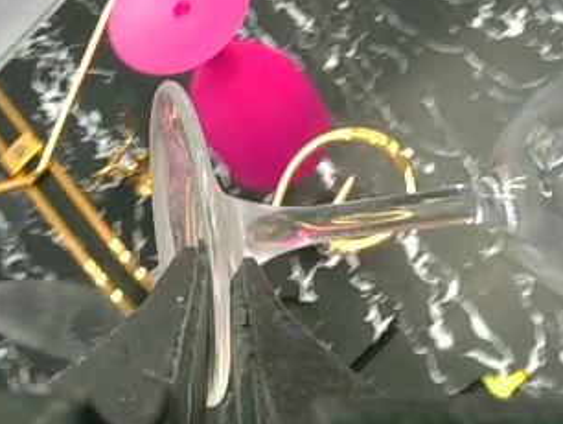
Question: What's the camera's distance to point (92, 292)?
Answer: Point (92, 292) appears at a camera distance of 0.513 metres.

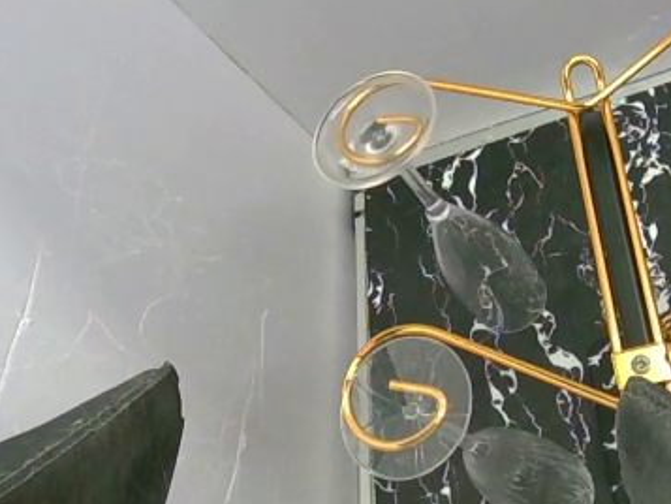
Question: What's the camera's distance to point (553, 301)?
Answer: Point (553, 301) appears at a camera distance of 0.597 metres.

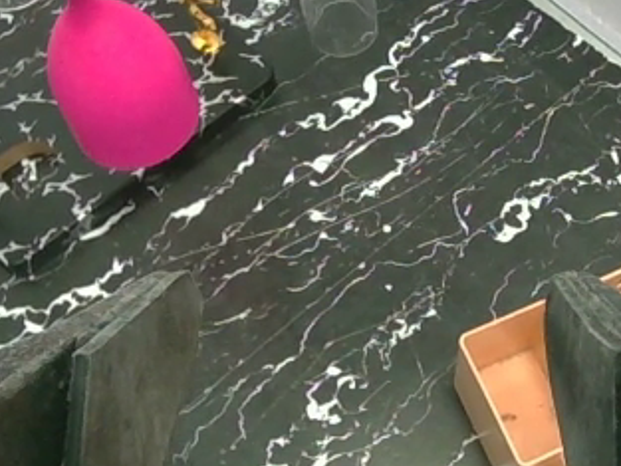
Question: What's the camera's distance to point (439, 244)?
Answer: Point (439, 244) appears at a camera distance of 0.589 metres.

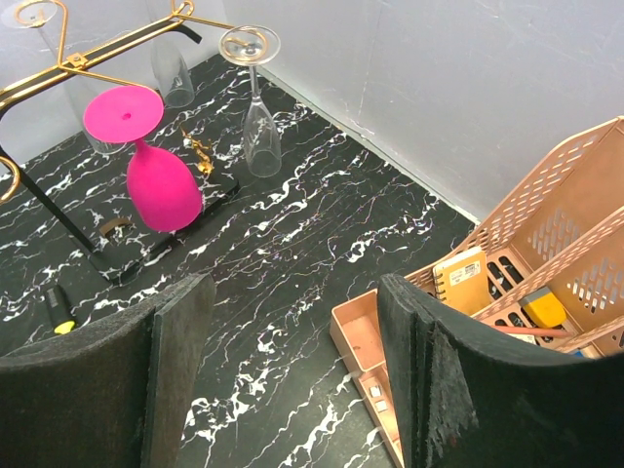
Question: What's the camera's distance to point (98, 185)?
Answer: Point (98, 185) appears at a camera distance of 0.679 metres.

